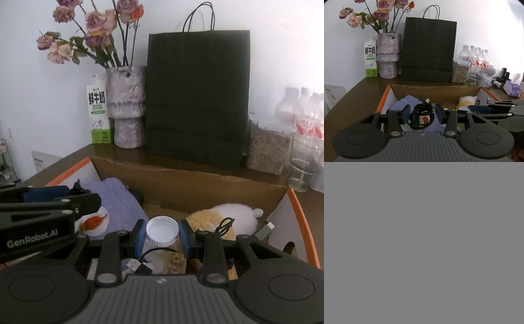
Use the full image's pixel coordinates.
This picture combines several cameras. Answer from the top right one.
The distance from the camera to the milk carton @ <370, 57> exceeds that to the worktop @ <361, 94> by 12.1 cm.
Looking through the camera, the black paper bag @ <428, 51> is about 42.6 cm away.
The cardboard box @ <433, 91> lies at roughly 28.6 cm from the camera.
The z-distance from the camera to pixel <454, 122> is 7.4 cm.
Of pixel <351, 70> and pixel <370, 42>, the shallower in depth is pixel <370, 42>.
Pixel <413, 58> sits 43.7 cm from the camera.
Measured point to point, the worktop @ <361, 94> and the milk carton @ <370, 57> are 22.8 cm apart.
